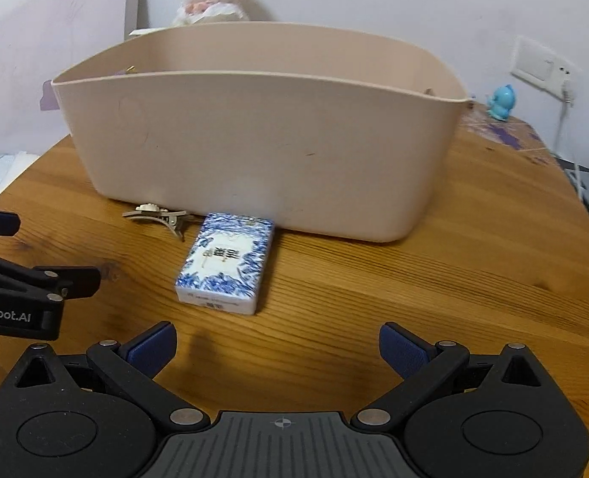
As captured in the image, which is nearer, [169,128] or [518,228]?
[169,128]

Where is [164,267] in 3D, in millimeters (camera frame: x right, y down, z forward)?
(-88, 19, 202)

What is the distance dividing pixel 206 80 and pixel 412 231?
184 mm

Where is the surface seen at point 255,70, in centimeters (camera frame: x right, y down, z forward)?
(-4.2, -18.8, 31.6)

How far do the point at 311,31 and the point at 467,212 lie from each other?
0.24 metres

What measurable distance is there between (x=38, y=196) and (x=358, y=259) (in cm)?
32.2

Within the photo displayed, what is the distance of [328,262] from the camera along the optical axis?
8.39 inches

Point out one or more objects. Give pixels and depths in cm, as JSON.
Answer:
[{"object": "blue-and-white packet", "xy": [226, 262], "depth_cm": 17.9}, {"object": "desk", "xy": [475, 259], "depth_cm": 22.3}, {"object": "beige bin", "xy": [267, 144], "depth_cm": 16.4}]

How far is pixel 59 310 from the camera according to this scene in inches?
4.01

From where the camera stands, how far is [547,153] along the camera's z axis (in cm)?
40.7

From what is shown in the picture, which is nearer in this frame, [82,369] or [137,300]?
[82,369]

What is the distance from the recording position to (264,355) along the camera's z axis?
16.5 cm

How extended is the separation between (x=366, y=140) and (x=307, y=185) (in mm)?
45

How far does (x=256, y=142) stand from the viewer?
16.3cm

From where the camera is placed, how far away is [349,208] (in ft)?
0.63

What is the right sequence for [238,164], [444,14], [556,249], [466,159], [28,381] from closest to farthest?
1. [28,381]
2. [238,164]
3. [556,249]
4. [466,159]
5. [444,14]

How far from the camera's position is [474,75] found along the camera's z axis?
48.9cm

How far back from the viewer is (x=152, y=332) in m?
0.10
